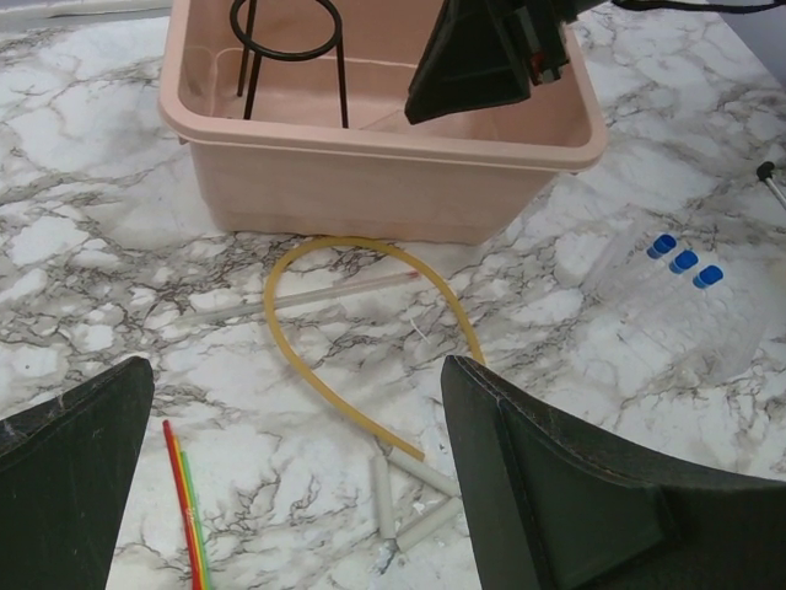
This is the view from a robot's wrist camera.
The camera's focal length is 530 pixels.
Q: If this photo were rotated 360 degrees, which side would the blue cap at 709,275 be on, left or right?
A: Right.
Q: If the photo is flipped horizontally, on which side of the curved tan rubber tube at 326,242 would the blue cap at 709,275 appear: left or right?
A: Left.
